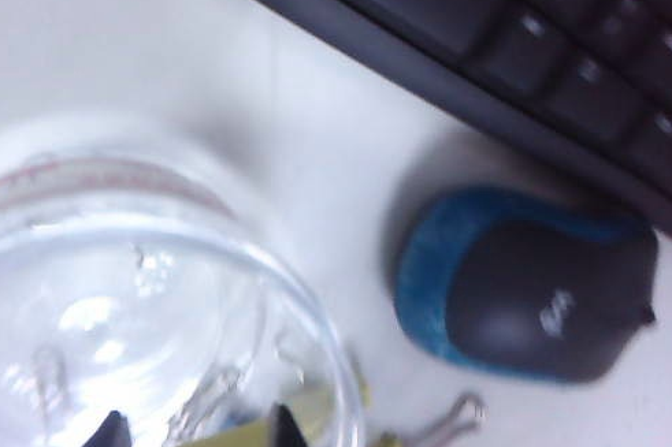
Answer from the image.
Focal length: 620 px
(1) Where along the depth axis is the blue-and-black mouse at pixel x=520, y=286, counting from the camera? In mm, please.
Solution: It's 166mm away.
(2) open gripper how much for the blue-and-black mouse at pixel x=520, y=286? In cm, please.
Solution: My estimate is 5.0cm.
